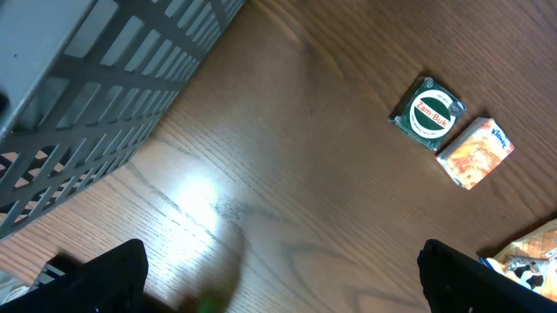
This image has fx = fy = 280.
The spot at pixel (43, 248) has a depth from the camera of 35.4 cm.
Out of the spot at pixel (64, 284) and the spot at pixel (128, 205), closest to the camera is the spot at pixel (64, 284).
The distance between the lens and the spot at pixel (170, 47) is 18.3 cm.
